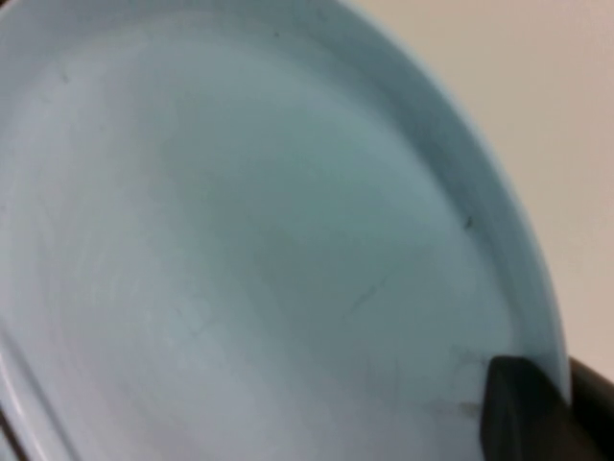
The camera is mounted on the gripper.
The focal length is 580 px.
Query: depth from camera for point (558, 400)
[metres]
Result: 0.095 m
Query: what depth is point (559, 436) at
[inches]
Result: 3.4 in
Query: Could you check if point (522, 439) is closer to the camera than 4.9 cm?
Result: No
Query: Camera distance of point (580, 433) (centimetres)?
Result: 8.6 cm
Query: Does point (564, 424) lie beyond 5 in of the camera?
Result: No
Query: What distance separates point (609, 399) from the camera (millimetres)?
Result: 96 mm
